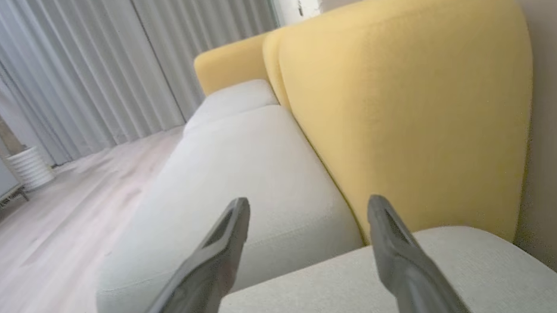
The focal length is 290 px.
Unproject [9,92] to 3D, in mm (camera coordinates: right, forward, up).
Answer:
(-2877, 3337, 685)

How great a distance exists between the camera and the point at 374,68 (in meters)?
0.427

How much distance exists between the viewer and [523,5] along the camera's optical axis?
17.11 inches

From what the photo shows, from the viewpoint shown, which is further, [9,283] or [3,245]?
[3,245]

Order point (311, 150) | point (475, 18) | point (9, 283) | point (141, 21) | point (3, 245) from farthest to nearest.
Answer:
point (141, 21) → point (3, 245) → point (9, 283) → point (311, 150) → point (475, 18)

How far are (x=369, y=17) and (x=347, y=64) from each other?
72 millimetres

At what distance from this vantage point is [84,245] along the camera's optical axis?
1.566 metres

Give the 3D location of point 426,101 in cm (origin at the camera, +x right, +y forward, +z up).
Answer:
(21.9, 42.4, 8.2)

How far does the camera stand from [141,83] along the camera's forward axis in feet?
11.797

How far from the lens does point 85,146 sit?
3.744 meters

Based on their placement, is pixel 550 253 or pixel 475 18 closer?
pixel 475 18

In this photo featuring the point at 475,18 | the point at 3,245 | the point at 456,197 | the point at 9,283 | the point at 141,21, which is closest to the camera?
the point at 475,18

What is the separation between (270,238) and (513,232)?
0.483 m

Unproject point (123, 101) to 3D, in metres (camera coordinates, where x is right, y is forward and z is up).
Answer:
(-1.802, 3.621, 0.637)

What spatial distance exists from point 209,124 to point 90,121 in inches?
112.63

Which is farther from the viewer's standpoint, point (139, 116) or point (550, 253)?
point (139, 116)

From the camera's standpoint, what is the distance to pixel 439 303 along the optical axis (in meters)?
0.061

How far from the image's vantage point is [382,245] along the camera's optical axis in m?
0.083

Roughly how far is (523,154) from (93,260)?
5.474ft

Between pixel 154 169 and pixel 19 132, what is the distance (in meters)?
1.944

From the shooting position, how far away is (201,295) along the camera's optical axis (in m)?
0.072

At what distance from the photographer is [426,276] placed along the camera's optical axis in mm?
69

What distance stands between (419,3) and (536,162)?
34.9 cm
